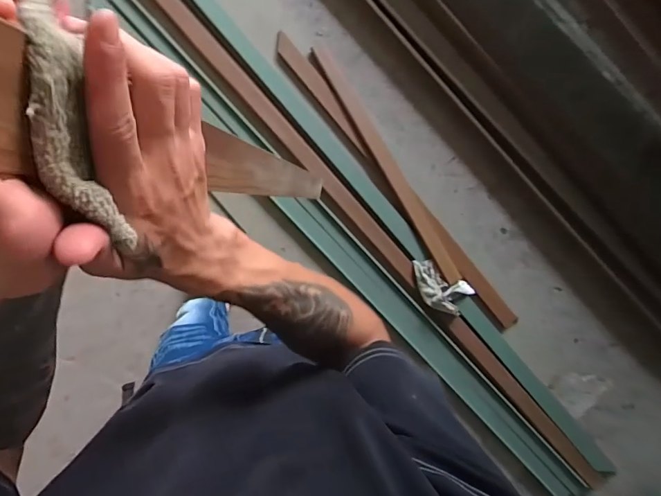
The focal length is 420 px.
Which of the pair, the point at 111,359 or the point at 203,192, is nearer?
the point at 203,192

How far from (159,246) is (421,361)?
130.2 centimetres

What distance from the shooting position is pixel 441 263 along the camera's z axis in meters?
1.411

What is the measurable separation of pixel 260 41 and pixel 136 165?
1.345 meters

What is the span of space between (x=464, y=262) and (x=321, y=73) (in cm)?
79.0

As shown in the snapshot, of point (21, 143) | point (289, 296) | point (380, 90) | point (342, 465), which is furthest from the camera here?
point (380, 90)

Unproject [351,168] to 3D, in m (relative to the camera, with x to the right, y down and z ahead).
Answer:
(0.071, -0.268, 1.410)

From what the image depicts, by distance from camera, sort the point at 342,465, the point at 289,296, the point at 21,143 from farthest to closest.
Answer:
the point at 289,296
the point at 342,465
the point at 21,143

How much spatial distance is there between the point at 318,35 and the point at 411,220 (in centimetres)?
67.7

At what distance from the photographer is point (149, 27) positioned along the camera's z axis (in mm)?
1353

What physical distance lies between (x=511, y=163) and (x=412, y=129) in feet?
1.207

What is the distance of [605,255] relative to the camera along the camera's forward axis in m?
1.540

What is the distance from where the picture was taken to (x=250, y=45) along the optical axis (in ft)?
4.553

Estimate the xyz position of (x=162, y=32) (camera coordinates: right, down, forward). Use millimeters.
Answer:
(-550, -703, 1363)

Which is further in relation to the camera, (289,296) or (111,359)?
(111,359)

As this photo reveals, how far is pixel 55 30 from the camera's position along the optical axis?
0.547ft

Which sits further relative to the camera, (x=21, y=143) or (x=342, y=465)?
(x=342, y=465)

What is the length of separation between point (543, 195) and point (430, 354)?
676 millimetres

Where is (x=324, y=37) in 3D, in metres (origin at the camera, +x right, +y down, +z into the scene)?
(-0.018, -0.688, 1.361)

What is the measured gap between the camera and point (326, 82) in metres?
1.393

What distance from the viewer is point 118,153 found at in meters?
0.200

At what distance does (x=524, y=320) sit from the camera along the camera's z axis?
5.097 ft

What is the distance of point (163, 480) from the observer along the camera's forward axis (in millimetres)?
267
